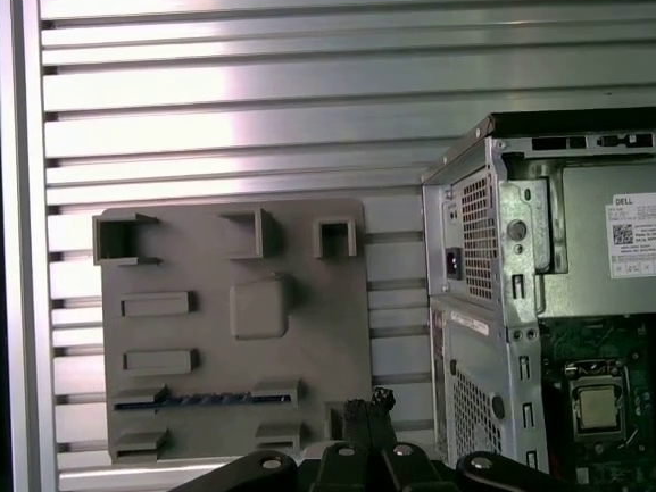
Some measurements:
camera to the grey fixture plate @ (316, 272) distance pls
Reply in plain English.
The grey fixture plate @ (316, 272) appears at a camera distance of 37.3 cm.
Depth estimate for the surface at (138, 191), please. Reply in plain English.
Relative to the camera, the surface at (138, 191) sits at a depth of 38.1 cm.
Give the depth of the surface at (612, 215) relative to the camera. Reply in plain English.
The surface at (612, 215) appears at a camera distance of 22.3 cm.
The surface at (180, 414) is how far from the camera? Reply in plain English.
From the lens, the surface at (180, 414) is about 36.8 cm away.
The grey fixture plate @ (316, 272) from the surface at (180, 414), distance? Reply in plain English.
The grey fixture plate @ (316, 272) and the surface at (180, 414) sit about 16.0 cm from each other.
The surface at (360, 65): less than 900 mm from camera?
yes
